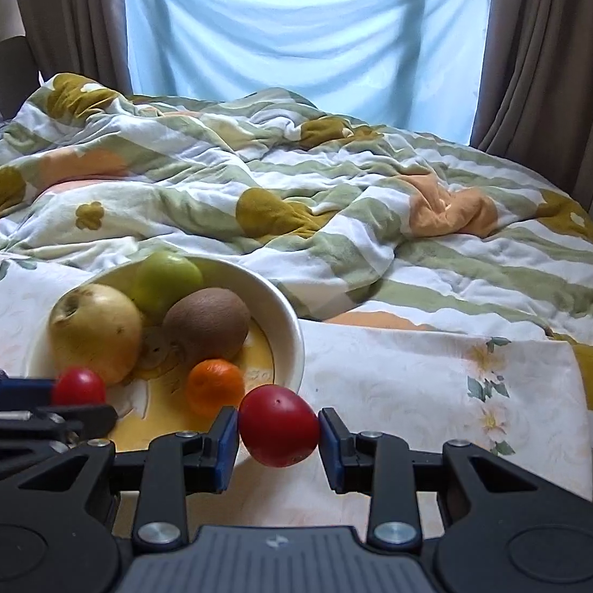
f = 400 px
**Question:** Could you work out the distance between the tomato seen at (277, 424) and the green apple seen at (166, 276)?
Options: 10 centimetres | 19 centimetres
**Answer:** 19 centimetres

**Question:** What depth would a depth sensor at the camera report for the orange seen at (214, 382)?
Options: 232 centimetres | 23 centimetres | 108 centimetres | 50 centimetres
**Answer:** 23 centimetres

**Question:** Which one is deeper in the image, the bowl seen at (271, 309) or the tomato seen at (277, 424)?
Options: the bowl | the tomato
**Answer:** the bowl

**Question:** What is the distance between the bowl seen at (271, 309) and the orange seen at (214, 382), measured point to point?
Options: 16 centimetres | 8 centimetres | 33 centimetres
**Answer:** 8 centimetres

